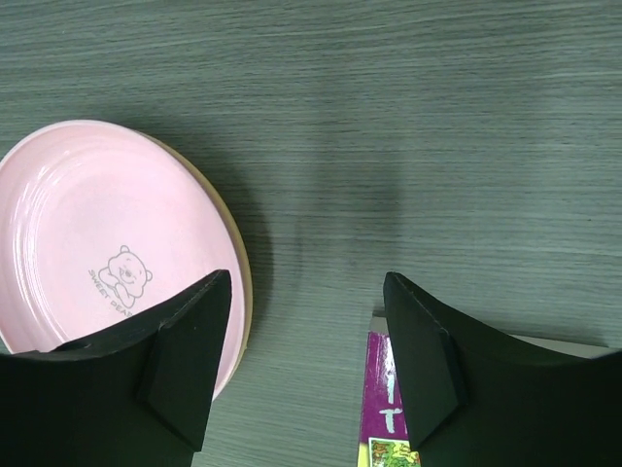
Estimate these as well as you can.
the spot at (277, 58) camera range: 22.2 centimetres
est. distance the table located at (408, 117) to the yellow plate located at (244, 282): 12.9 centimetres
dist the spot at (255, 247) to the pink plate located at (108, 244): 10.0 centimetres
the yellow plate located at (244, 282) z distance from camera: 21.0 centimetres
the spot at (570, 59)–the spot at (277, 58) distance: 15.4 centimetres
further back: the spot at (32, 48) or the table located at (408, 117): the spot at (32, 48)
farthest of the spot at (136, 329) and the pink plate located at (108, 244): the pink plate located at (108, 244)
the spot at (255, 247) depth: 24.3 centimetres
